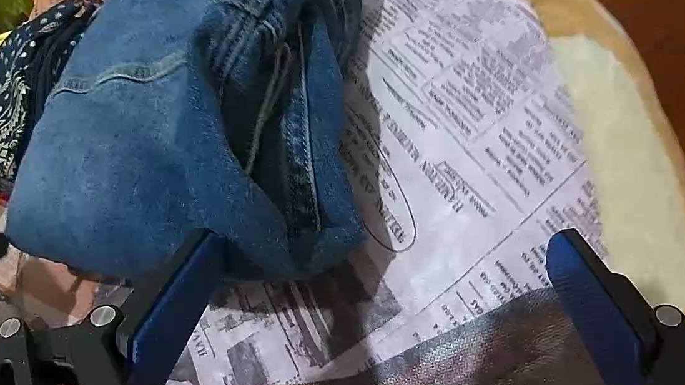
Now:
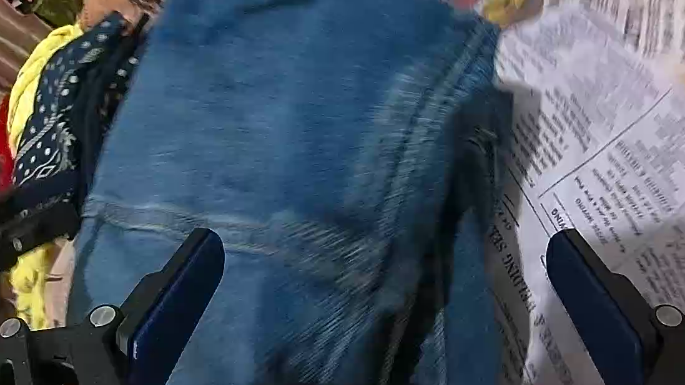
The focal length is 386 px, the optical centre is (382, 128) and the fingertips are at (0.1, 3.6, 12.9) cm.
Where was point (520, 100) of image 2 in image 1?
[368, 2]
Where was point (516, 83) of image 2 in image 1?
out of view
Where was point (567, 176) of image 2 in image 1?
[398, 33]
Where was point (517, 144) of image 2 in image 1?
[366, 25]
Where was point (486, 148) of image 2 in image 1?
[335, 2]
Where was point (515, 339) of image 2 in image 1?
[369, 133]
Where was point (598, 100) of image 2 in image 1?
out of view
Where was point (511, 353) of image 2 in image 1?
[366, 142]
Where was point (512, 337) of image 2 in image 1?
[366, 132]
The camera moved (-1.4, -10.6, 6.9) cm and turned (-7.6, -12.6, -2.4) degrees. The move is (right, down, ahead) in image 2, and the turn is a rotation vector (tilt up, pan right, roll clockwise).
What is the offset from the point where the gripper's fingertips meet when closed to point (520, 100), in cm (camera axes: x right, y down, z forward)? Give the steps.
Same point in image 1: (368, 2)
Lens distortion: small
With the camera's turn undone = (368, 2) rotated by (7.6, 12.6, 2.4) degrees = (462, -59)
Shift in y = -59 - 100 = -159 px
Pixels from centre = -59 - 128 = -187 px
Depth = (focal length × move down - pixels from centre × move ahead) / shift = (386 × (-10.6) - (-187) × 6.9) / (-159) = (-4091.6 - (-1290.3)) / (-159) = -2801.3 / (-159) = 17.6 cm
Right of the camera ≈ 6.6 cm
Down from the camera ≈ -1.4 cm
Offset = (right, down, depth) - fingertips = (6.6, -1.4, 17.6) - (0.1, 3.6, 12.9) = (6.5, -5.0, 4.7) cm
If I closed now, would that point be between the fingertips? no
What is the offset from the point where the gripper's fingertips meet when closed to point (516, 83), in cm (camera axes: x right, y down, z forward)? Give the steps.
Same point in image 1: out of view, so can't triangulate
Depth by eye ≈ 17.8 cm
Right of the camera ≈ 6.5 cm
Down from the camera ≈ -2.2 cm
Offset = (right, down, depth) - fingertips = (6.5, -2.2, 17.8) - (0.1, 3.6, 12.9) = (6.4, -5.8, 4.9) cm
If I closed now, would that point be between the fingertips? no
